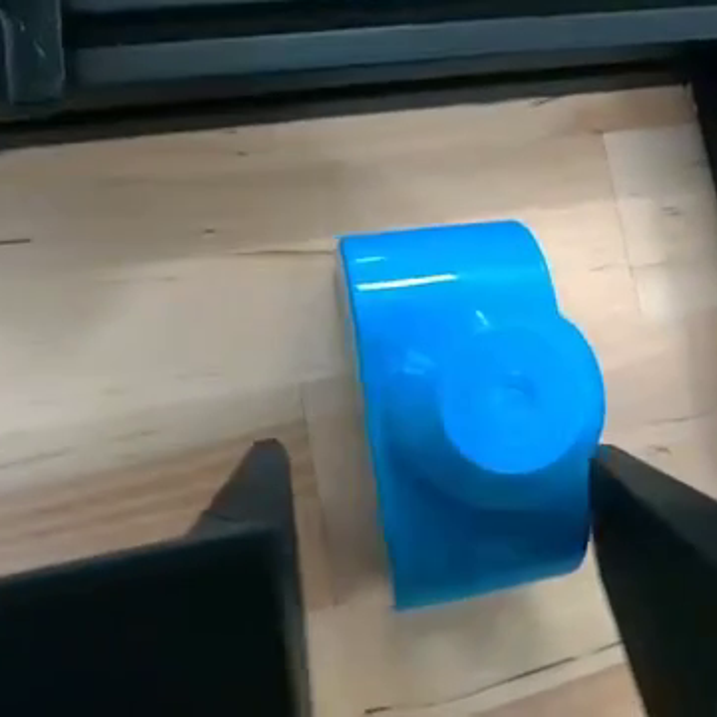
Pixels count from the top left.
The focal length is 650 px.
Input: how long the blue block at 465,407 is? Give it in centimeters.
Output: 6 cm
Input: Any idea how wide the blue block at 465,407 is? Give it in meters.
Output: 0.03 m
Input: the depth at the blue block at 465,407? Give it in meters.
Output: 0.08 m
